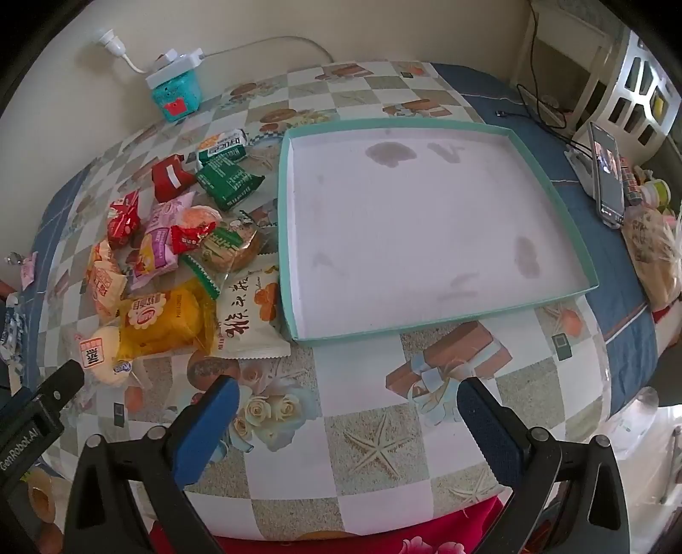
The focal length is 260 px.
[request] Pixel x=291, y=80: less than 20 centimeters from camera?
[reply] nope
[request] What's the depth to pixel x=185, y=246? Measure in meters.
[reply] Depth: 0.202 meters.
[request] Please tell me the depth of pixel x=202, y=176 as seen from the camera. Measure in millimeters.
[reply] That's 236 millimeters.
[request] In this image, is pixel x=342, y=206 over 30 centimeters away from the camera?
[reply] nope
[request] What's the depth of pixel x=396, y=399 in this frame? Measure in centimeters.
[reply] Its depth is about 17.7 centimeters.
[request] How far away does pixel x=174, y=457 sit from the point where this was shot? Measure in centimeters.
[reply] Pixel x=174, y=457 sits about 5.3 centimeters away.
